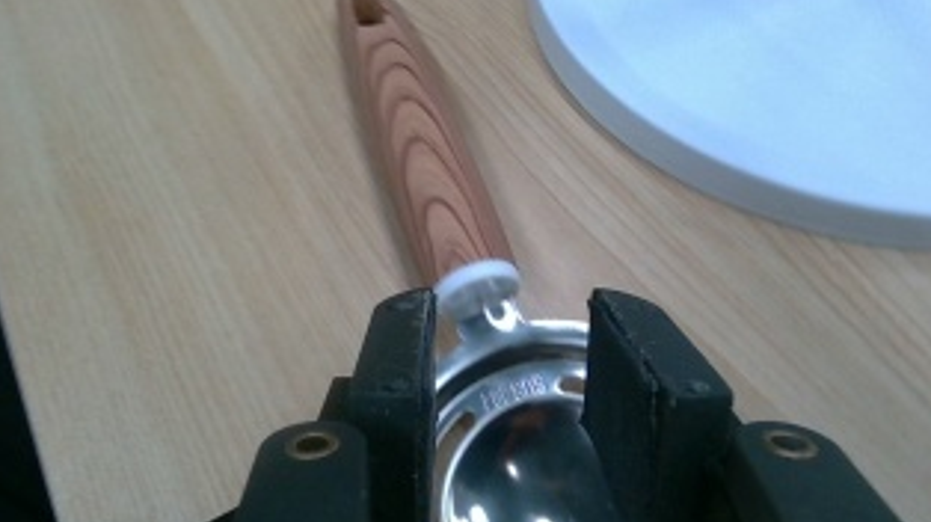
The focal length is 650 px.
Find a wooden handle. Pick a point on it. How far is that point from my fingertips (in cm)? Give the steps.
Where the fingertips would meet: at (526, 360), depth: about 11.2 cm
Wooden handle: at (428, 167), depth: about 15.6 cm
Ahead = object depth - fingertip depth = 15.6 - 11.2 = 4.4 cm
Right of the fingertips: about -2.0 cm
Down from the fingertips: about -4.4 cm
Straight-line distance = sqrt(ahead^2 + right^2 + down^2) = sqrt(4.4^2 + (-2.0)^2 + (-4.4)^2) = 6.5 cm
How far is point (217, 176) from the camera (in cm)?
18.0
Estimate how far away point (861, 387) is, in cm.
14.0
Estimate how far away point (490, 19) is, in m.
0.20
